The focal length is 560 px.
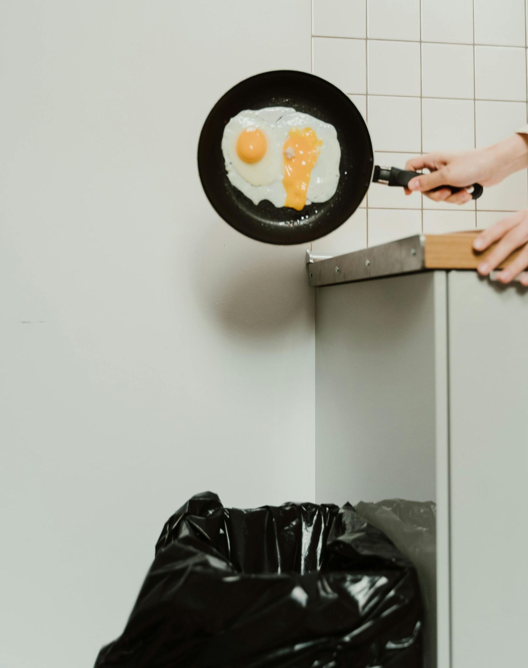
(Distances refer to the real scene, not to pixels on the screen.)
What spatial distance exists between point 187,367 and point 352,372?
1.42ft

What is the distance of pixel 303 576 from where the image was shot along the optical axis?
741mm

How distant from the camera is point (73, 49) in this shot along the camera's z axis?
1.31m

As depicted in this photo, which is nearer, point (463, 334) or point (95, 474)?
point (463, 334)

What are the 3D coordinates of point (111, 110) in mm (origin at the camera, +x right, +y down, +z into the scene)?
(-363, -532, 1326)

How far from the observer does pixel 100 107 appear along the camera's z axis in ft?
4.34

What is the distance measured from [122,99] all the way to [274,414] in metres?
0.84

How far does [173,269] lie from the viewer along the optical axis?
1352 mm

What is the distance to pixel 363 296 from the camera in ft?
3.49

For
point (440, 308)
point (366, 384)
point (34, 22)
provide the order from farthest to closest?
1. point (34, 22)
2. point (366, 384)
3. point (440, 308)

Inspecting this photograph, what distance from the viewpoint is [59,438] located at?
132 cm

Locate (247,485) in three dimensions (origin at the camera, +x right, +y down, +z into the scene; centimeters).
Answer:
(-4, 37, 137)

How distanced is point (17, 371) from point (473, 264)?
1043mm

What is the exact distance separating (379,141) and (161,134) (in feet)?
1.77

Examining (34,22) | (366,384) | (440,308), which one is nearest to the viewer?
(440,308)

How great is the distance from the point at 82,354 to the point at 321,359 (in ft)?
1.88

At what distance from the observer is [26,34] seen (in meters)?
1.30

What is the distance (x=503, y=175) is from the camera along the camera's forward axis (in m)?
1.15

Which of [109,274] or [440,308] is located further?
[109,274]

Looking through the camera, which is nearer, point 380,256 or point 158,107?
point 380,256

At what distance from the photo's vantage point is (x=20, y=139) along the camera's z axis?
1.31 meters

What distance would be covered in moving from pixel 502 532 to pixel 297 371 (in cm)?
68

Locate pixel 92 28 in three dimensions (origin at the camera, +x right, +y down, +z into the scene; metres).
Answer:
(-0.41, -0.72, 1.32)
